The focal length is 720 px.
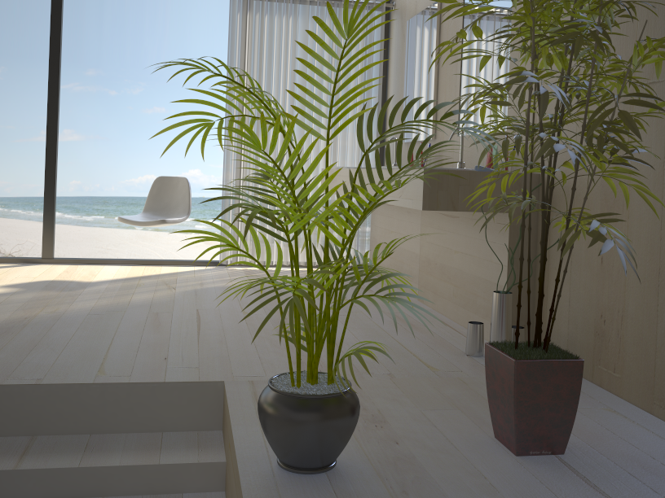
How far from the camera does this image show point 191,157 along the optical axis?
15369 millimetres

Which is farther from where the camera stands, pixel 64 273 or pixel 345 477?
pixel 64 273

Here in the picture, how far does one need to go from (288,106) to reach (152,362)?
3.04m

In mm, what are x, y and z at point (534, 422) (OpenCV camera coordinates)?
(537, 461, 1975)

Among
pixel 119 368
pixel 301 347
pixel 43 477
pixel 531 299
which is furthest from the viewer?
pixel 531 299

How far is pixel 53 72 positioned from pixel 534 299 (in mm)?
3788

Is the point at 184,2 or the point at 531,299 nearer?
the point at 531,299

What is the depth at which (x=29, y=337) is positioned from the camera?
3.07 metres

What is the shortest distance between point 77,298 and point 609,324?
2750mm

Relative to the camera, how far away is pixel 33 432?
246 cm

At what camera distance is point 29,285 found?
171 inches

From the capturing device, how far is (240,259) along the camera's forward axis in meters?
5.46

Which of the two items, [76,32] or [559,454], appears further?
[76,32]

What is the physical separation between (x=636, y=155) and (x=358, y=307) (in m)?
1.95

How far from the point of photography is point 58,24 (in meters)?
5.08

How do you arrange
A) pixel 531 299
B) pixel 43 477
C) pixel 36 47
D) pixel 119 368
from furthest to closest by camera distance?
pixel 36 47
pixel 531 299
pixel 119 368
pixel 43 477

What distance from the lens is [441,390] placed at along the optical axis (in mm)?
2557

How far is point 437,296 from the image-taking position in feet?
13.2

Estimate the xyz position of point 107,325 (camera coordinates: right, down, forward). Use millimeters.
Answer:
(-1027, 349, 3347)

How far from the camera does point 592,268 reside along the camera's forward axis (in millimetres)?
2733

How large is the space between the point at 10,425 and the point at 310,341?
1.22 meters

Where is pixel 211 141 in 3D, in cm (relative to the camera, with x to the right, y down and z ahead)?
(-261, -232, 1538)

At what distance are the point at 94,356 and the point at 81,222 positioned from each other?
1295 cm
